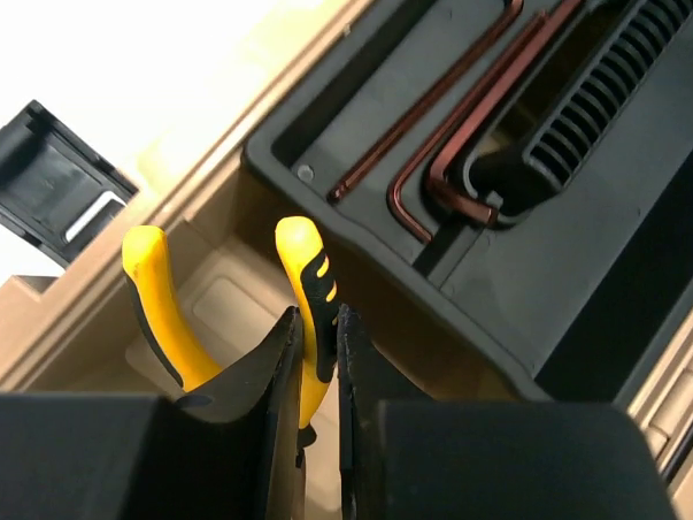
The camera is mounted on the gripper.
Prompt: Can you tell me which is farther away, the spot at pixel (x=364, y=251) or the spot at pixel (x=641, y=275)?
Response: the spot at pixel (x=641, y=275)

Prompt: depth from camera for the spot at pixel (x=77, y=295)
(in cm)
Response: about 15.7 cm

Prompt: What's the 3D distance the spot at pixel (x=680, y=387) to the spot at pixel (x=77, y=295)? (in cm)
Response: about 25.9 cm

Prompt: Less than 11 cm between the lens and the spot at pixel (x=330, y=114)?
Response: no

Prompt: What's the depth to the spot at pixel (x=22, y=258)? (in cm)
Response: about 30.5 cm

